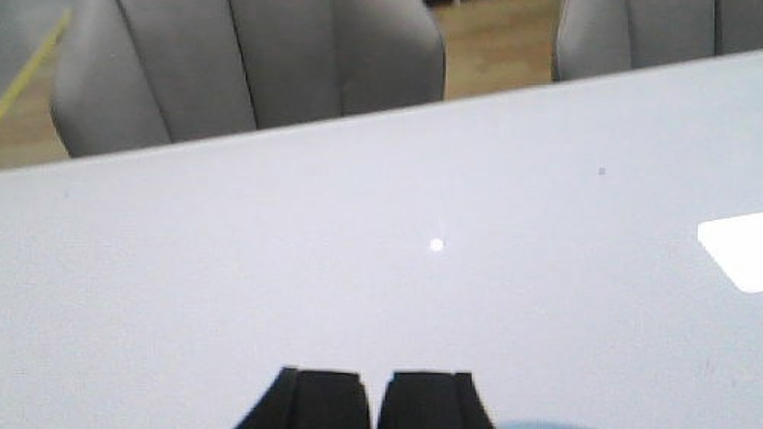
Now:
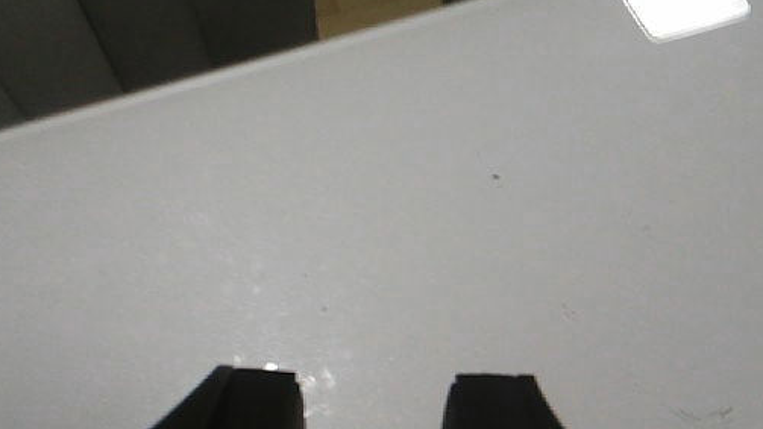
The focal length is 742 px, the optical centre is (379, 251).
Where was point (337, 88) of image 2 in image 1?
[471, 123]
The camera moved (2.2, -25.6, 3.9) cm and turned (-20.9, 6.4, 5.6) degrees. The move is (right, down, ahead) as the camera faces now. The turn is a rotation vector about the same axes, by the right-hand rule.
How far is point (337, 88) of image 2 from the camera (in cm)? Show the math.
Match in image 1: (471, 123)
Lens distortion: small
Corrected for the turn = (471, 123) rotated by (20.9, -6.4, -5.6) degrees = (365, -193)
Parallax in y = -193 - 88 = -281 px
Pixels from centre = -193 - 251 = -444 px
Depth = (focal length * move down - pixels from centre * move ahead) / parallax = (742 * (-25.6) - (-444) * 3.9) / (-281) = (-18995.2 - (-1731.6)) / (-281) = -17263.6 / (-281) = 61.4 cm
